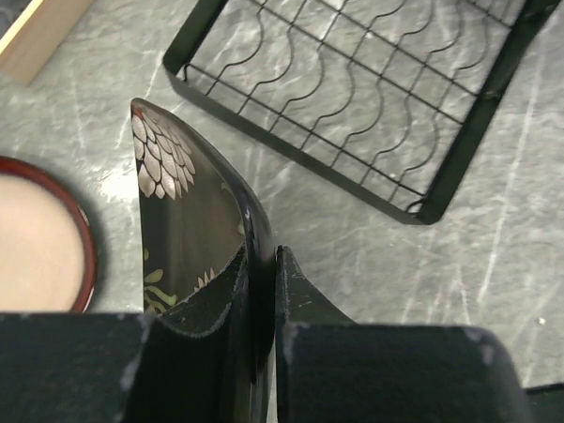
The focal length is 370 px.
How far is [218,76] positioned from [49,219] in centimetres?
21.6

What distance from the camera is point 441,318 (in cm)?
40.6

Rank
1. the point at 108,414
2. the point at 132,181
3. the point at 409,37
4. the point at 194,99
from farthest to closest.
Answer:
the point at 409,37
the point at 132,181
the point at 194,99
the point at 108,414

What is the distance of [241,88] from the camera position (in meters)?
0.37

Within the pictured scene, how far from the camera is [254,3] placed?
0.37 m

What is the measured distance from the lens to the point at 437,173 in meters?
0.39

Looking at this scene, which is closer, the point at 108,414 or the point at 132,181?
the point at 108,414

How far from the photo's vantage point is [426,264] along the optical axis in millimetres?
406

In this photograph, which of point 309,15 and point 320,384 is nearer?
point 320,384

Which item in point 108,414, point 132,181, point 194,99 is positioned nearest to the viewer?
point 108,414

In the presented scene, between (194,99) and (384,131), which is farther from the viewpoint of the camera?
(384,131)

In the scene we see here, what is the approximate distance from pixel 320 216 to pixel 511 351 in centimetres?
27.2

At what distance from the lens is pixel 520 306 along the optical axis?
1.371 feet

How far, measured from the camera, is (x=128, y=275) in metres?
0.37

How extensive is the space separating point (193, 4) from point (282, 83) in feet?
0.41

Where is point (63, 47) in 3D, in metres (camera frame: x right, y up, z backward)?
(-0.220, 0.165, -0.365)

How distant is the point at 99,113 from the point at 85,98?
0.02 metres

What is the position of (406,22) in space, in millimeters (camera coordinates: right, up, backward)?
(139, 211, -402)

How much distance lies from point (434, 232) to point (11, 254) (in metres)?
0.43

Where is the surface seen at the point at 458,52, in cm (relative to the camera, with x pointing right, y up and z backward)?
(20.0, 18.0, -41.1)

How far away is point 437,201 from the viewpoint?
352 mm

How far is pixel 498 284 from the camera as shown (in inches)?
16.35

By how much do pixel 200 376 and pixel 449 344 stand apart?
0.101 feet
